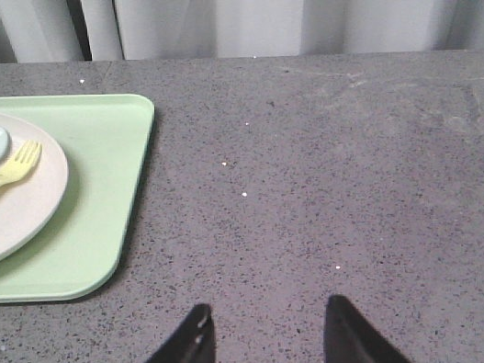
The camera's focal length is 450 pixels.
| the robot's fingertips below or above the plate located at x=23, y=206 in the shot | Below. |
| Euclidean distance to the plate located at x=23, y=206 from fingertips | 35.2 cm. |
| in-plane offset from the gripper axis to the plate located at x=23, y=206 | Left by 21.5 cm, down by 6.5 cm. |
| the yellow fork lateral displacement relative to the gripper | Left by 23.4 cm. |
